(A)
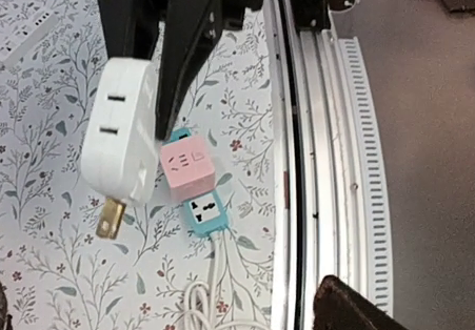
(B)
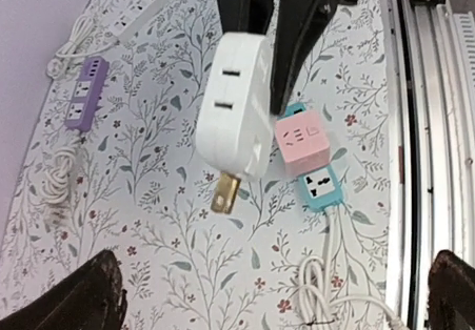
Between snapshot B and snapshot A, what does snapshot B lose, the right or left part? right
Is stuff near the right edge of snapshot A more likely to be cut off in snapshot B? yes
